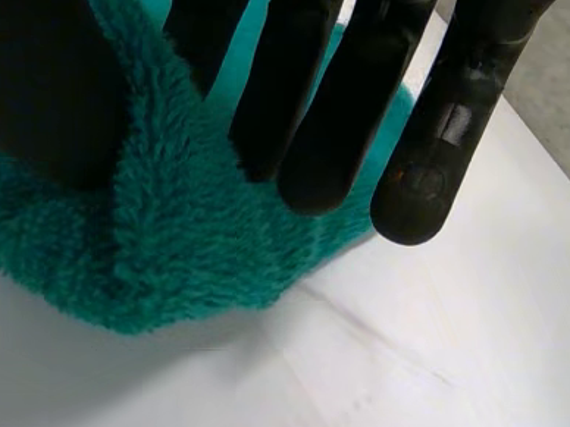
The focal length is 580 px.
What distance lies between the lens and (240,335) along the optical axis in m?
0.160

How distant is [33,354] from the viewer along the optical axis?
0.115m

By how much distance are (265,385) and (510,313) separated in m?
0.183

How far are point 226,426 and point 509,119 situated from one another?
0.511m

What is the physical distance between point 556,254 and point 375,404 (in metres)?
0.277

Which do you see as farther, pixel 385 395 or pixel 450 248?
pixel 450 248

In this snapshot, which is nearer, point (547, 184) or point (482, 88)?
point (482, 88)

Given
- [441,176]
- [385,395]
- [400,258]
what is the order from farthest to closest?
[400,258] → [385,395] → [441,176]

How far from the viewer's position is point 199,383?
141mm

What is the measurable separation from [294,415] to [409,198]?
0.072 metres

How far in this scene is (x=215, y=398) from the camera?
0.141 meters

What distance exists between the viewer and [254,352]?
0.160 m

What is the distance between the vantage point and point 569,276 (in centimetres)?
40.3

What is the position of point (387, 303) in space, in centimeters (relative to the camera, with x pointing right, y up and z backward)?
(3.8, -3.4, -22.2)

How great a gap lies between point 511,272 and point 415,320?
0.414ft

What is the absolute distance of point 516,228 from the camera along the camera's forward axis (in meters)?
0.384

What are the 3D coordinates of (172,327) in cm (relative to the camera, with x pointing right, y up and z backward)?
(-2.9, -2.9, -14.5)

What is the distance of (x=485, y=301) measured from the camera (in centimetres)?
28.4

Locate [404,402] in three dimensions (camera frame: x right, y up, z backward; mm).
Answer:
(39, -63, -195)

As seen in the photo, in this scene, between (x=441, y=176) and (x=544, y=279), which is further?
(x=544, y=279)

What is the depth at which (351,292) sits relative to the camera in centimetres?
21.0

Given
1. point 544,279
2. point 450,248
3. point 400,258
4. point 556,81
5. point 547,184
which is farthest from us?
point 556,81

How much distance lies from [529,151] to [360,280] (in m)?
0.400
